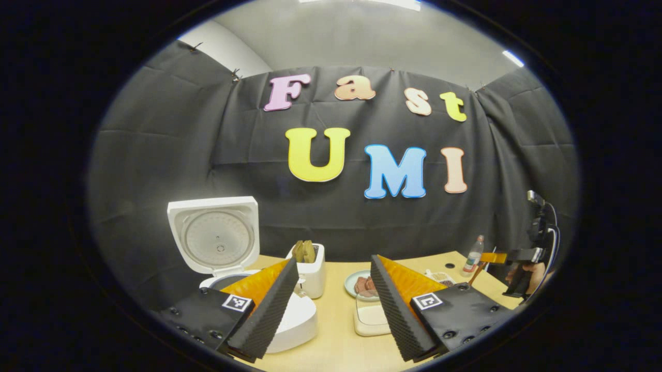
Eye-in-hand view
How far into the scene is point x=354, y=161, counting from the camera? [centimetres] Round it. 88 centimetres
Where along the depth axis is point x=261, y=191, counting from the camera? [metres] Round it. 0.91 metres
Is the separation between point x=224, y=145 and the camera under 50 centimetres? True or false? false
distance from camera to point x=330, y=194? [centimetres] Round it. 90 centimetres
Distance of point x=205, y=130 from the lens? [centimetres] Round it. 77 centimetres
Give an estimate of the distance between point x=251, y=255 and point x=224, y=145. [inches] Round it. 34 inches
